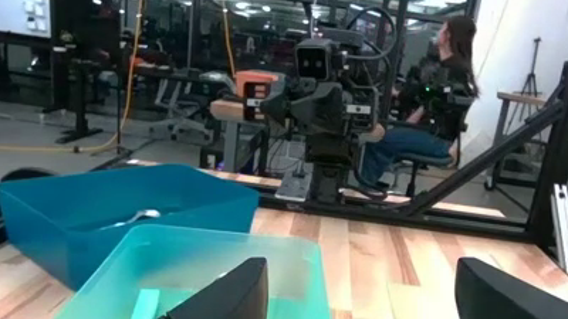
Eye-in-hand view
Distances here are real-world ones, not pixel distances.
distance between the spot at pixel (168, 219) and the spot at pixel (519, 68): 187 in.
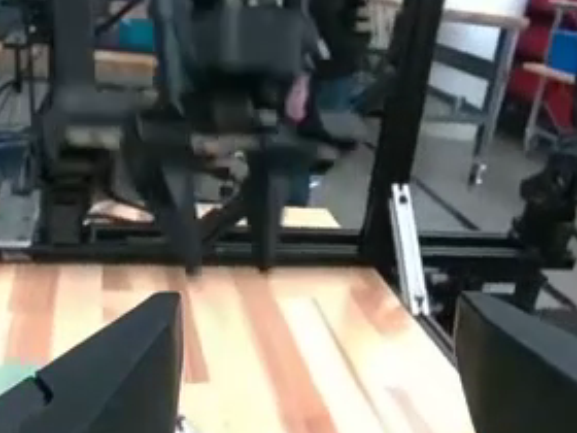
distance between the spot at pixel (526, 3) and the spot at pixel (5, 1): 127 in.
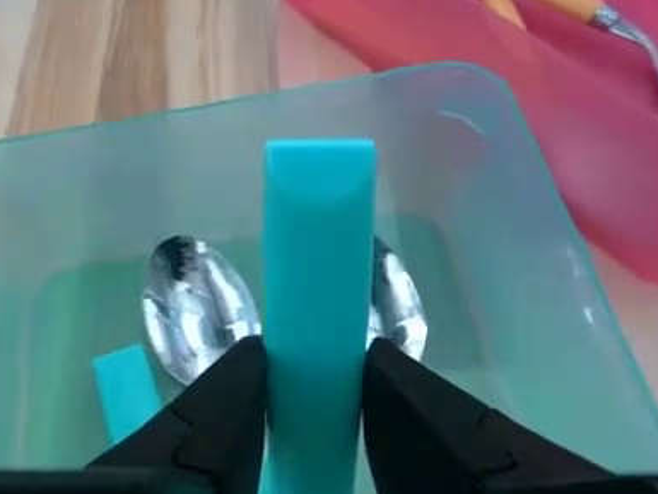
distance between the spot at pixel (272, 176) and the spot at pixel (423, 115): 4 in.
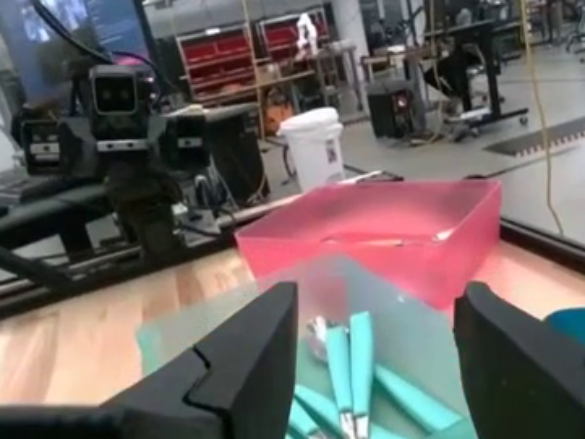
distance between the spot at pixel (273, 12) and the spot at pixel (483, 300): 223 in.
